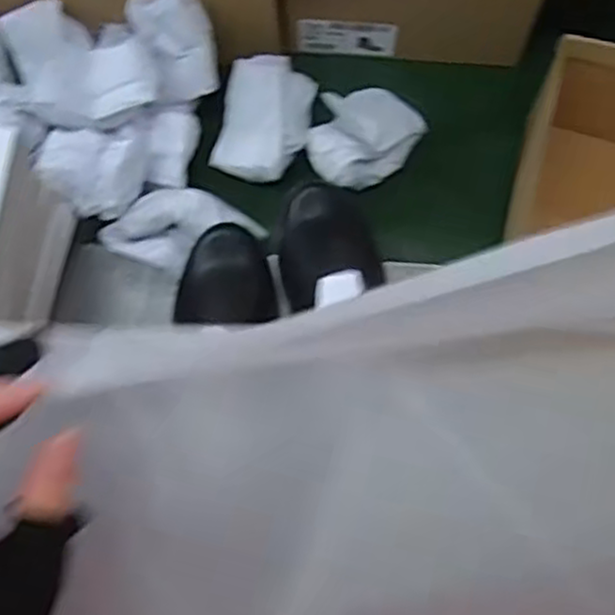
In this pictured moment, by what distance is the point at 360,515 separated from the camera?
1.150 feet

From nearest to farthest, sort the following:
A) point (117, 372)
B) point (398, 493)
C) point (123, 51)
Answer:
point (117, 372)
point (398, 493)
point (123, 51)

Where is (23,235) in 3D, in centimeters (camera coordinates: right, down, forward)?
(-22.1, -5.7, 58.6)

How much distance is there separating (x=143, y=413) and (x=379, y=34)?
55.9 centimetres

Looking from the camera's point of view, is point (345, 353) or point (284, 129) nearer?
point (345, 353)

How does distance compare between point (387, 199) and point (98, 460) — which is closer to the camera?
point (98, 460)

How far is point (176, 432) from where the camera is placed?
0.350 m

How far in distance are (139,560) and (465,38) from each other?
0.616 meters

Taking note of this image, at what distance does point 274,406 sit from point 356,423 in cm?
4.0

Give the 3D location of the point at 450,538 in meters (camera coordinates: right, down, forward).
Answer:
(0.065, 0.104, 0.343)

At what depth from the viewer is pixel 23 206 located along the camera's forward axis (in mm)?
591

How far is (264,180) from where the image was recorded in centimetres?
70.6

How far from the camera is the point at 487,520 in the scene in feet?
1.118

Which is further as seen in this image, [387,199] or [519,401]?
[387,199]

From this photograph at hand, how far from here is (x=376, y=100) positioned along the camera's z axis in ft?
2.351

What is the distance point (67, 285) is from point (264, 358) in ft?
1.248

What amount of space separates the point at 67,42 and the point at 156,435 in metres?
0.545

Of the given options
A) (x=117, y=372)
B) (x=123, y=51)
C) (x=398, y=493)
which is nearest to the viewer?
(x=117, y=372)

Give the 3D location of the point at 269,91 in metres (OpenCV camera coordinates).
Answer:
(-0.036, -0.207, 0.703)

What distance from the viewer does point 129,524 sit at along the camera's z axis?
0.352 m

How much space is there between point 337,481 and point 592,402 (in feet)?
0.401

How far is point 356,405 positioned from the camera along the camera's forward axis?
361 mm

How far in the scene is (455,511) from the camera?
346 mm
